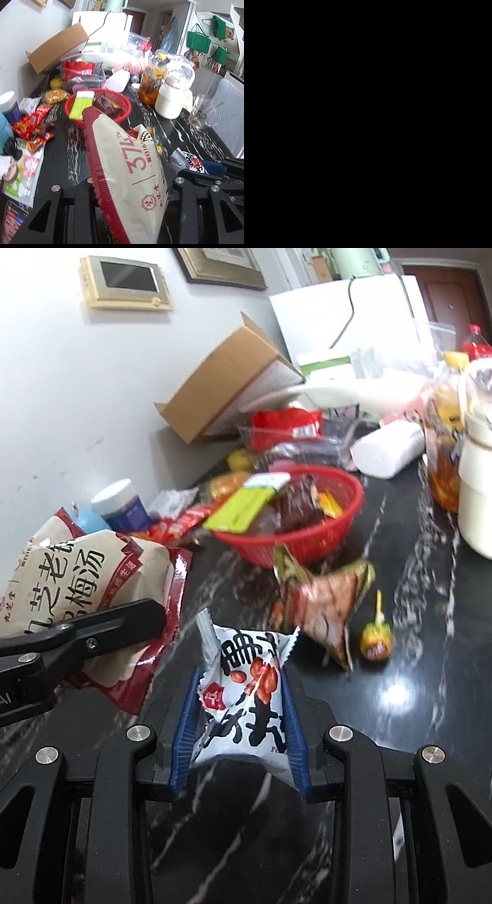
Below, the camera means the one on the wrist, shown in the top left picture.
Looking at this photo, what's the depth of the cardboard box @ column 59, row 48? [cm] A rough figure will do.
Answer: 34 cm.
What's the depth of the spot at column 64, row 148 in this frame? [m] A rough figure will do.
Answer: 0.27 m.
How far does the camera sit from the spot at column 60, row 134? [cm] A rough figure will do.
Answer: 30 cm.
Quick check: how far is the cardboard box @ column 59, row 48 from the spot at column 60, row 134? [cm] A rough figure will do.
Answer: 30 cm.
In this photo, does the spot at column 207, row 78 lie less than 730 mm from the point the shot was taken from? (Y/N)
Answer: N.
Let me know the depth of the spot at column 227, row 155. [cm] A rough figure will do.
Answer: 30 cm.
